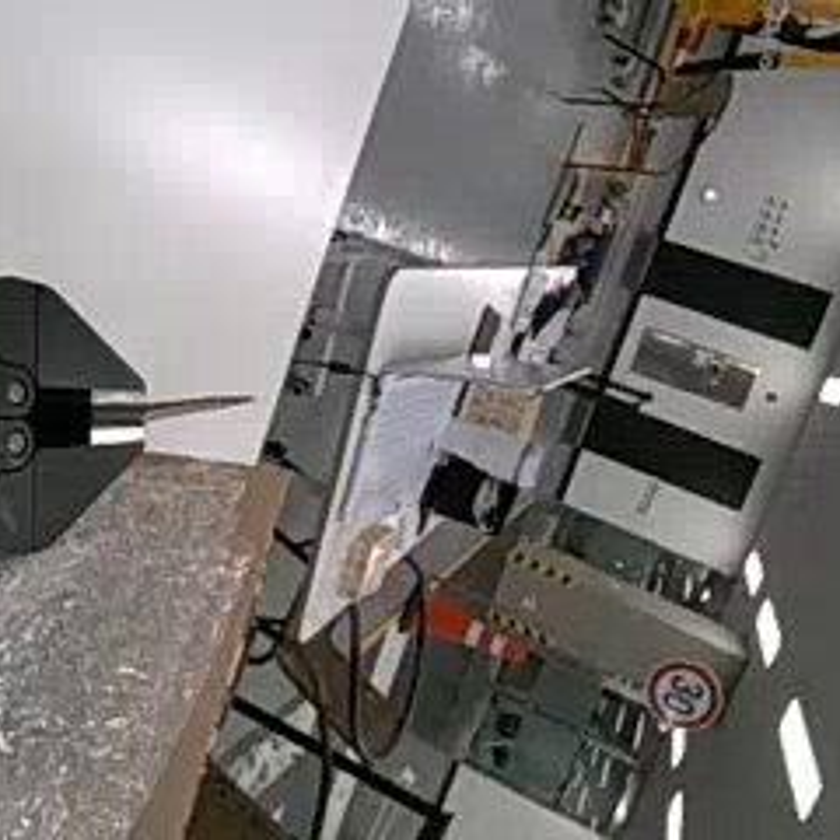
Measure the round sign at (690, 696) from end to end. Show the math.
Physical size ≈ 41.9 cm
Endpoints: (649, 696), (719, 696)
Size in the image = 719 - 649 = 70 px
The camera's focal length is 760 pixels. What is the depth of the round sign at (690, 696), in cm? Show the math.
Depth = focal length · physical size / size in the image = 760 · 41.9 / 70 = 454.9 cm
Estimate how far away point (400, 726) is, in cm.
213.7
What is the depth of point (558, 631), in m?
8.27
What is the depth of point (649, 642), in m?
7.98
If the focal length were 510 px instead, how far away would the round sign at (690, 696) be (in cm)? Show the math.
Depth = focal length · physical size / size in the image = 510 · 41.9 / 70 = 305.3 cm
